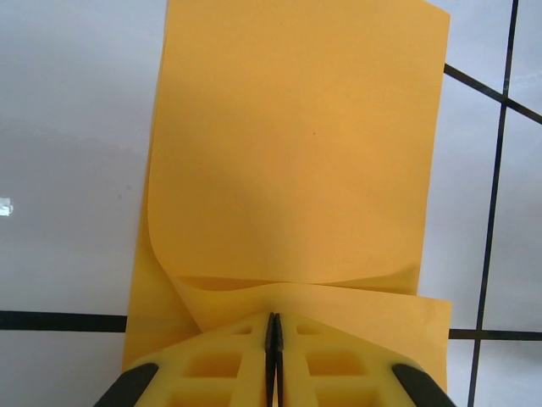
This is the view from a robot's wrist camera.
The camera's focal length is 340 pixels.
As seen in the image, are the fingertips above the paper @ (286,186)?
no
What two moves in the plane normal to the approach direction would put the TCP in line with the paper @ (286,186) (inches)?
0.1 inches right / 1.3 inches up
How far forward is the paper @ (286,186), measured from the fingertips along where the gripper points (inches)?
0.8 inches
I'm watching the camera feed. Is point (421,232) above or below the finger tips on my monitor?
above
